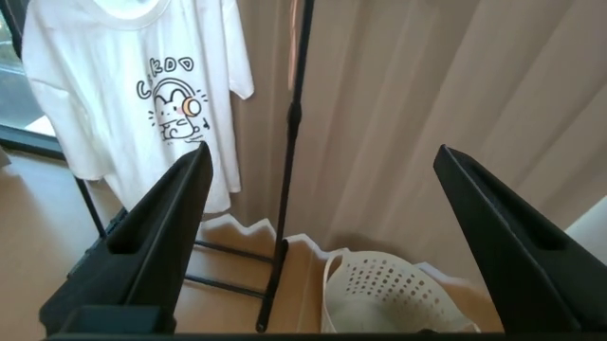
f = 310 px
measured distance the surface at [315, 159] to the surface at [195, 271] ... 66.9 centimetres
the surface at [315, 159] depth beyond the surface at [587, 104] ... 30.7 centimetres
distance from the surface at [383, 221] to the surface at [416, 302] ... 30.0 centimetres
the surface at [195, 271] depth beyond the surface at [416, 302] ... 17.1 centimetres
